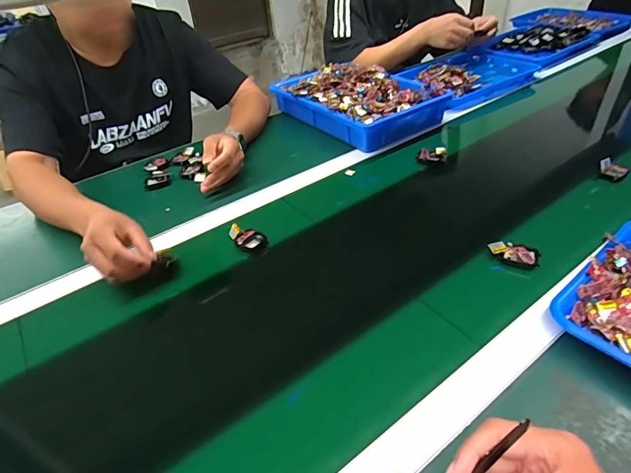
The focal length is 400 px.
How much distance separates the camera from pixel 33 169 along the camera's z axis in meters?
0.66

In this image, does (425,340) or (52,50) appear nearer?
(425,340)

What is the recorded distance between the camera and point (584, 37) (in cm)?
117.0

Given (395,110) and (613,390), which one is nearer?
(613,390)

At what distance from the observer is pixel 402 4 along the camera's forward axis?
1.23m

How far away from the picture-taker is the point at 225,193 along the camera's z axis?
0.71 m

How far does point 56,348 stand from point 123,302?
0.303 feet

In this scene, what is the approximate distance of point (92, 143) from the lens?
0.86m

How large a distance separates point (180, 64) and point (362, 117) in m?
0.43

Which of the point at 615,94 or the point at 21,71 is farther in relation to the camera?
the point at 615,94

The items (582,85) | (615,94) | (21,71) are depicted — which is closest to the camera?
(21,71)

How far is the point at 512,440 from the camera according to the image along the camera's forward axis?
0.878ft

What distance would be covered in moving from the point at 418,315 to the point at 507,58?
950 millimetres

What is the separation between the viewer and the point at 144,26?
866 millimetres

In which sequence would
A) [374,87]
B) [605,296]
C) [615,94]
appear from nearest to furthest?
[605,296] < [374,87] < [615,94]

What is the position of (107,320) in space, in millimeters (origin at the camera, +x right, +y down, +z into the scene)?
(-273, 110, 528)

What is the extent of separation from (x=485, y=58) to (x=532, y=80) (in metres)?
0.15

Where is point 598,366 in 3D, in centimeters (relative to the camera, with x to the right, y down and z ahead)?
(27.5, 12.7, 39.1)

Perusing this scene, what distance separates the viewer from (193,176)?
754 millimetres

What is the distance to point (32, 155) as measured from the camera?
2.238ft

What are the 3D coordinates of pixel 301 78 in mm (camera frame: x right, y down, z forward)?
(-35, -384, 979)

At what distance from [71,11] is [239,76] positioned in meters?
0.35

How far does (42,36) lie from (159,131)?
0.896 ft
